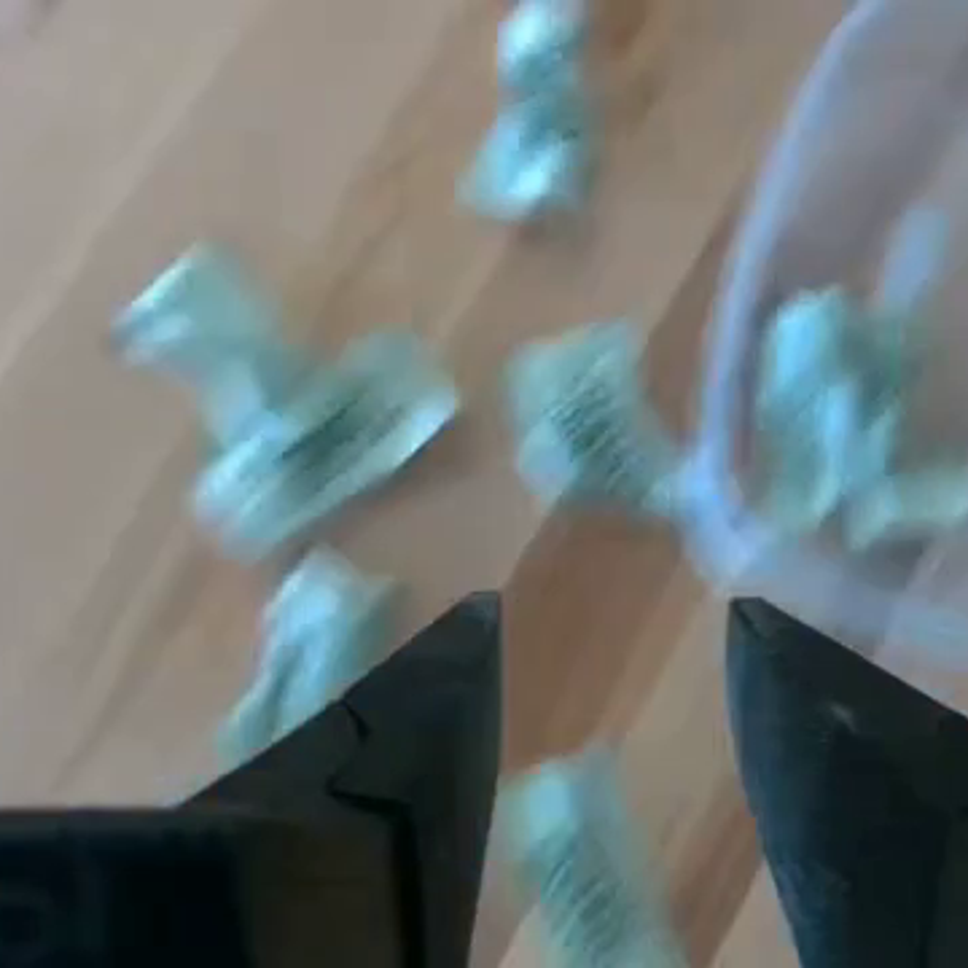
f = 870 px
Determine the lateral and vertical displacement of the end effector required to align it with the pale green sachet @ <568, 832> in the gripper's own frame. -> Go 5 mm to the left and 91 mm down.
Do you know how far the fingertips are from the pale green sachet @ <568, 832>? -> Looks like 115 mm.
